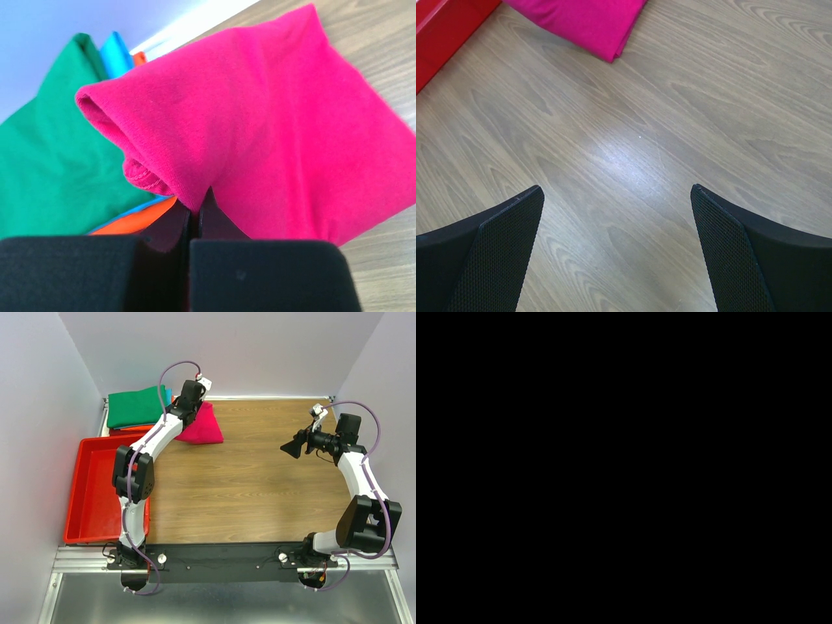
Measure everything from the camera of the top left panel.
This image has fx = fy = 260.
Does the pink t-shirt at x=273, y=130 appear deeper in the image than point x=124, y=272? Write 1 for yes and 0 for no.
1
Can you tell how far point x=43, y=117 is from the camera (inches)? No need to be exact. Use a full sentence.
The z-distance from the camera to point x=43, y=117 is 12 inches.
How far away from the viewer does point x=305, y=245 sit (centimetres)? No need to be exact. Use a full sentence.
The z-distance from the camera to point x=305, y=245 is 3 centimetres.
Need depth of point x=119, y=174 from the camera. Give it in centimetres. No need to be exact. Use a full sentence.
The depth of point x=119, y=174 is 27 centimetres.
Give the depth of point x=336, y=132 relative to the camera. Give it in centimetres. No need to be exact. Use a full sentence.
From the lens, point x=336, y=132 is about 23 centimetres away.
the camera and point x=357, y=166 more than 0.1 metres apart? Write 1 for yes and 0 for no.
1
